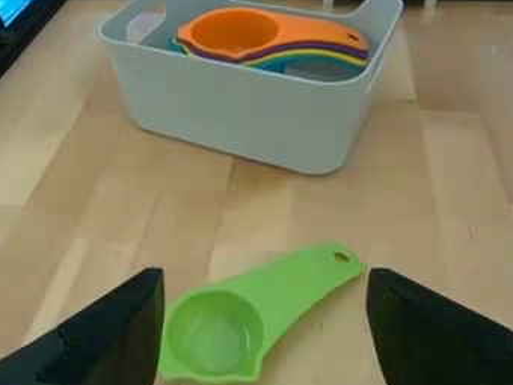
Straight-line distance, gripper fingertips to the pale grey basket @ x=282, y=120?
I estimate 221mm.

